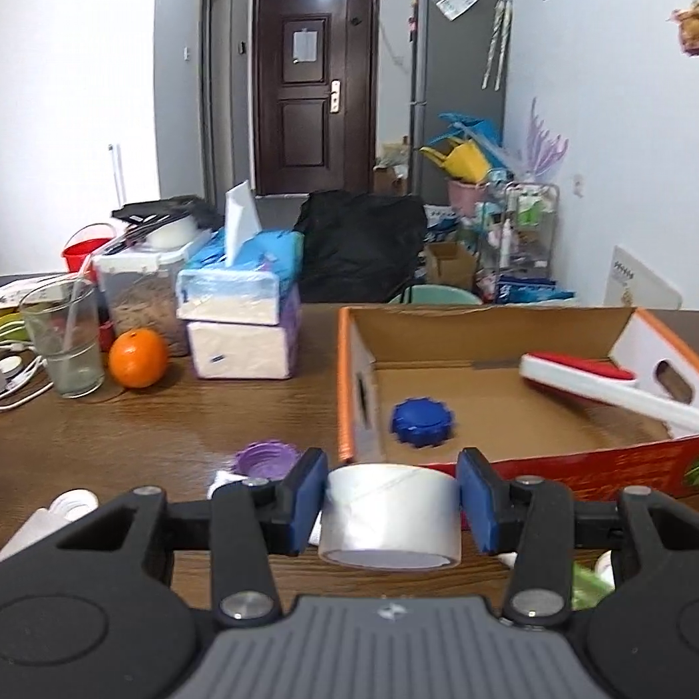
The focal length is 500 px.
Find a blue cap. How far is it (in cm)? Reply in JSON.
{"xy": [422, 421], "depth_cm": 41.5}
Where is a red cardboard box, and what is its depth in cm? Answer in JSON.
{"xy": [597, 466], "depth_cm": 31.0}
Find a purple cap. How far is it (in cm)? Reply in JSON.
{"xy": [264, 460], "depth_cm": 37.1}
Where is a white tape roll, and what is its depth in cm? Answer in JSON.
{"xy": [391, 516], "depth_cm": 12.0}
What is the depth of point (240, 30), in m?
3.655
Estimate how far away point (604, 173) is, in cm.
161.8
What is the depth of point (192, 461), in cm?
38.4
